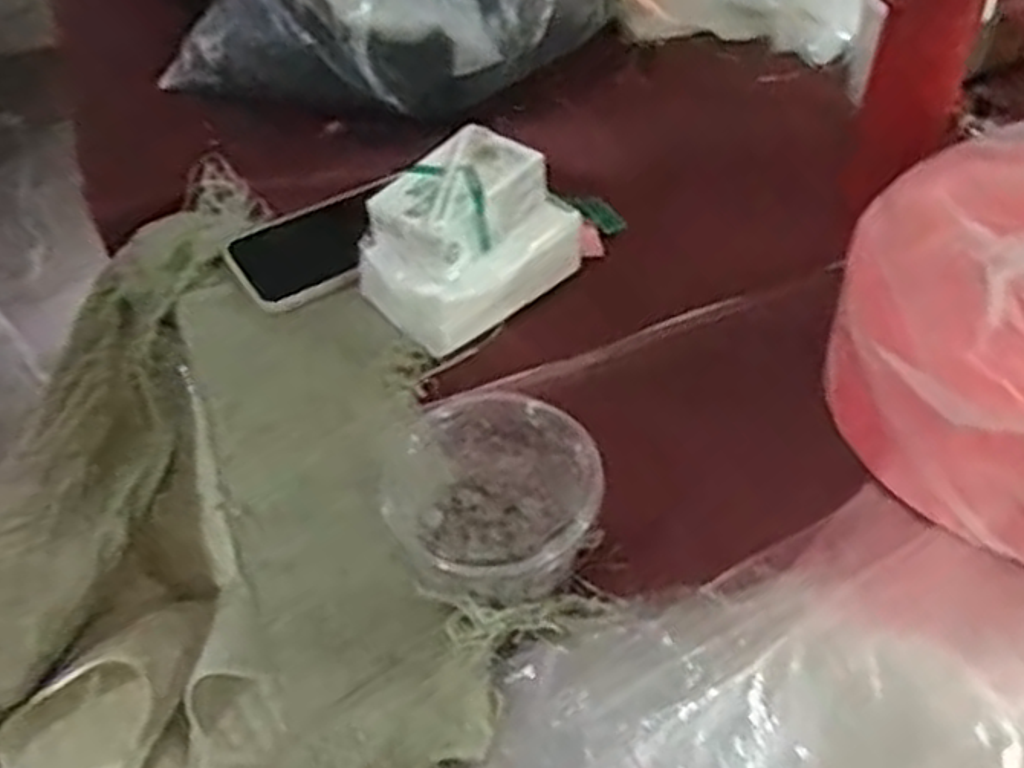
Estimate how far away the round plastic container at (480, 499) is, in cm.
57.1
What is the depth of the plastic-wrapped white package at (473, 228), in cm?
71.5
